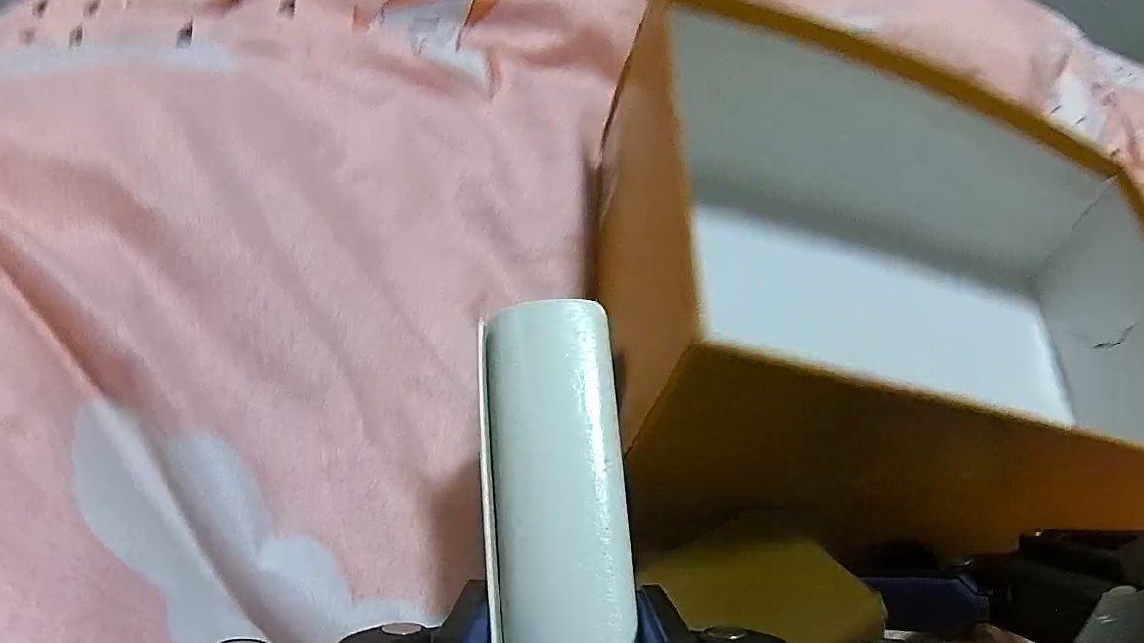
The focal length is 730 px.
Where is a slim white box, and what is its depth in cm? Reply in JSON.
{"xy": [560, 537], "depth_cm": 13.6}
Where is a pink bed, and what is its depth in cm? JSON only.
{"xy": [227, 244], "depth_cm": 19.2}
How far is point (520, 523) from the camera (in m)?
0.14
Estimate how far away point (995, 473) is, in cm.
20.3
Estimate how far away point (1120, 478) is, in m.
0.20
